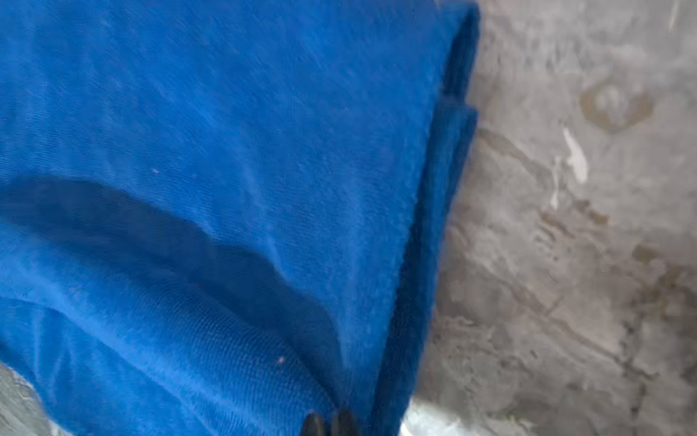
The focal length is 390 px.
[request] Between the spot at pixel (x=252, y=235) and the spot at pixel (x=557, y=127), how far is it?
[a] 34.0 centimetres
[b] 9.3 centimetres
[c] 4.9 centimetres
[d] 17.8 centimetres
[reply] [b]
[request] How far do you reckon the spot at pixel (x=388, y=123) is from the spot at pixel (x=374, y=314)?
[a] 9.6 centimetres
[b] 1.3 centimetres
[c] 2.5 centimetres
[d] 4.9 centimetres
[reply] [d]
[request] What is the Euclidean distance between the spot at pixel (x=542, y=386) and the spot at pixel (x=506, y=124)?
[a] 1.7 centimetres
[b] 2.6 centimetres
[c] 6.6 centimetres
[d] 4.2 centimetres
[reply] [c]
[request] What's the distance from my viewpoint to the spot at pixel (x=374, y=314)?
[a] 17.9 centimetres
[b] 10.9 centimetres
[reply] [b]
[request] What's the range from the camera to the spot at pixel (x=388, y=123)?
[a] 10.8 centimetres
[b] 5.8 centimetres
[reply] [a]
